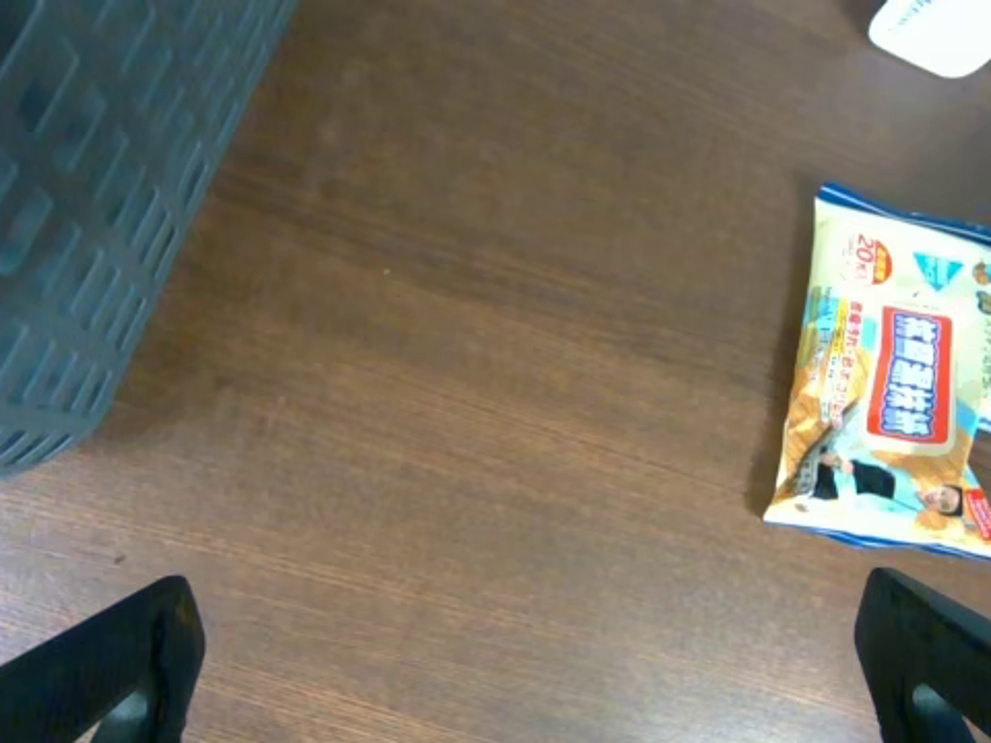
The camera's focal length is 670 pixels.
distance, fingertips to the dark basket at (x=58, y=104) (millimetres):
194
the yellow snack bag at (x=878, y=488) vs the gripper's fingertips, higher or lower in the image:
higher
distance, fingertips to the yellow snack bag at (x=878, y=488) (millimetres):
350
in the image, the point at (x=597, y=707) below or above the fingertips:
below
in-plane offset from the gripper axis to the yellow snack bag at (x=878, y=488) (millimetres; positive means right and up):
198, -155
